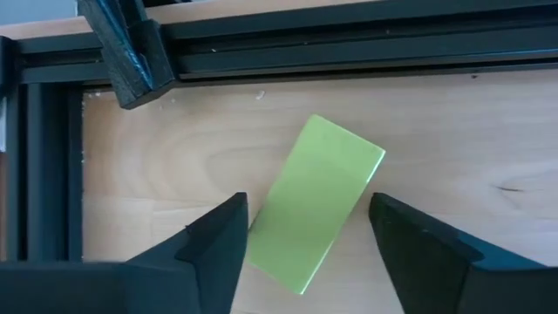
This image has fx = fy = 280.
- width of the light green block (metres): 0.027
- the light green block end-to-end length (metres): 0.057
